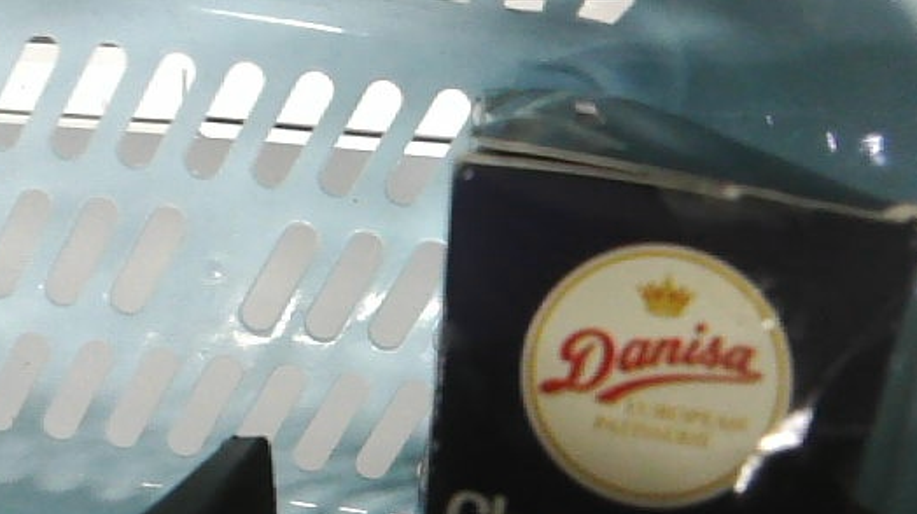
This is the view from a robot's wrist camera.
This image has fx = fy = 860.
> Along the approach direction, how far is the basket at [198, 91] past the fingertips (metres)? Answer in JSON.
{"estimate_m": 0.121}
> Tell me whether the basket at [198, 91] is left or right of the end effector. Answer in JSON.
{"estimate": "left"}
